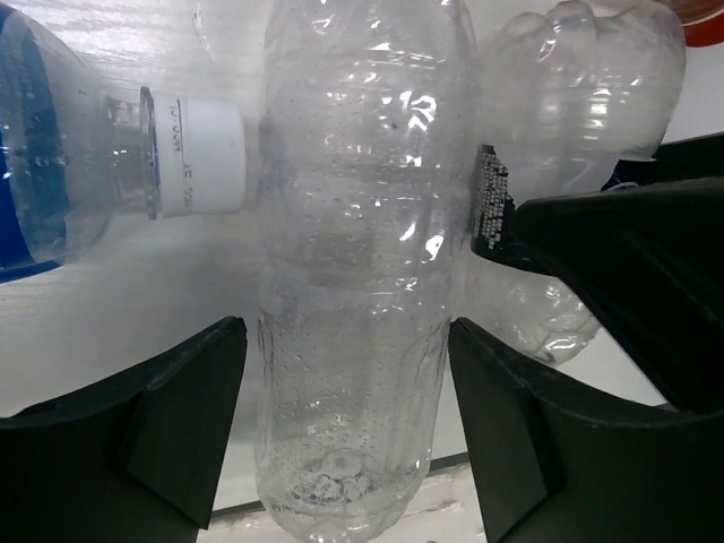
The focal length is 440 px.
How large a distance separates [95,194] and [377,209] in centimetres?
6.6

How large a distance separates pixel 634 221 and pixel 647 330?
0.096ft

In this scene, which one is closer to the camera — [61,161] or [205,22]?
[61,161]

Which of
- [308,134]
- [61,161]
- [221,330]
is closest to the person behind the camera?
[61,161]

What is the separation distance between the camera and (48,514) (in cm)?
6.2

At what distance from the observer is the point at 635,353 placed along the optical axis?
119 millimetres

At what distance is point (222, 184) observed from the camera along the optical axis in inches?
4.26

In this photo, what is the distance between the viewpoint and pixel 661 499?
5.0 cm

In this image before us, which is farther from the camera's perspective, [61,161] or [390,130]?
[390,130]

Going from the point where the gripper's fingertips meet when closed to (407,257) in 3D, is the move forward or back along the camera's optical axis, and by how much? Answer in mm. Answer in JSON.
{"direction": "back", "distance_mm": 24}

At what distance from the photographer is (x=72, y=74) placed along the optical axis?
92 mm

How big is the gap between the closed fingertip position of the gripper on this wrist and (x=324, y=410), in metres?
0.03

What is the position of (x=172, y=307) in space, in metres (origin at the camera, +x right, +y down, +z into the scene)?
(-0.068, 0.010, 0.155)

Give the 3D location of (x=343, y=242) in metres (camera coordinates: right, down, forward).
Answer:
(-0.006, -0.009, 0.117)

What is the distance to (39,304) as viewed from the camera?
138 millimetres

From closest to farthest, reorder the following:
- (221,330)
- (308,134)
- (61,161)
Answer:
(61,161) → (308,134) → (221,330)

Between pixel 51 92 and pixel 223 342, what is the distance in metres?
0.07

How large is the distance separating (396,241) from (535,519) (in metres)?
0.07

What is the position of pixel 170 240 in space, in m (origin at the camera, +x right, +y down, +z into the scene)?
(-0.065, -0.013, 0.148)

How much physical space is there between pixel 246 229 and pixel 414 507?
17.3 cm

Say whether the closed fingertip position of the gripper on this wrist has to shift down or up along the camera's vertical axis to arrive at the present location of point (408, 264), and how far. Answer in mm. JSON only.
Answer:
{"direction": "up", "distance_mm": 20}

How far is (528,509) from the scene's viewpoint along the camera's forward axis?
0.08m

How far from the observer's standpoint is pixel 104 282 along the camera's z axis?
5.66 inches

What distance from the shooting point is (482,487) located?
0.11 m

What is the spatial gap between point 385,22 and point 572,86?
2.49 inches

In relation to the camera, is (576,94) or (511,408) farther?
(576,94)

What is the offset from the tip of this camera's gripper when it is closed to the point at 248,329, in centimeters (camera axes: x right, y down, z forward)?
(-3.9, 0.3, 1.9)
